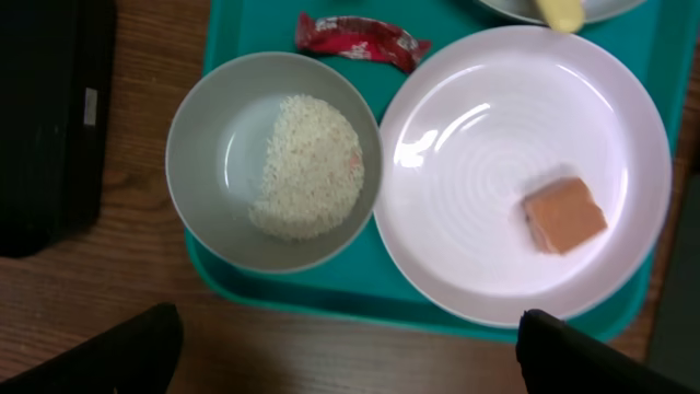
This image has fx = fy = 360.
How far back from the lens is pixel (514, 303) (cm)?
23.6 centimeters.
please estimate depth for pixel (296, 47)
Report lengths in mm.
236 millimeters.
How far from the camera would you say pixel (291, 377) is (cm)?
25.1 centimeters.
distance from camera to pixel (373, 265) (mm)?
244 millimeters.
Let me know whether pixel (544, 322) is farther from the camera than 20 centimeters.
No.
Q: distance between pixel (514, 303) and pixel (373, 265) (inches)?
3.8 inches.
